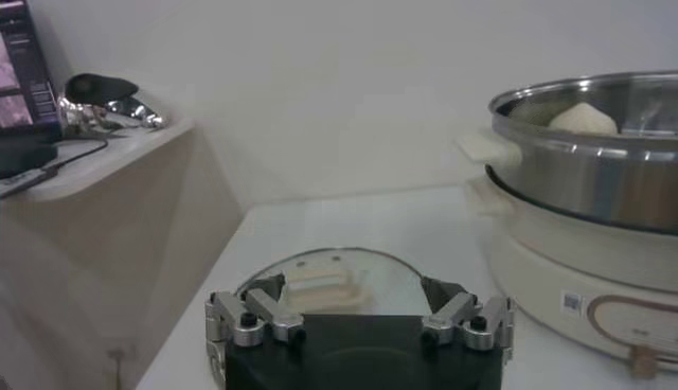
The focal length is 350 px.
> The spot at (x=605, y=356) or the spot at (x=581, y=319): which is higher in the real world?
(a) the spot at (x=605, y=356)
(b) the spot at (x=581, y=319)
b
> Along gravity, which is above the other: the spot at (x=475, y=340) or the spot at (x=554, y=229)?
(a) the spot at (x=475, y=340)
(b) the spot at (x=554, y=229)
a
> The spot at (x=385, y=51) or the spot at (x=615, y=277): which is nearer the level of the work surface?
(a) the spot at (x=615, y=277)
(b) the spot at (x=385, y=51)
a
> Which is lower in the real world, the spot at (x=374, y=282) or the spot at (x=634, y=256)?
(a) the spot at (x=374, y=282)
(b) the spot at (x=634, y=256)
a
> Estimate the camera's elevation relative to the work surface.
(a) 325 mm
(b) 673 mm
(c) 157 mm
a
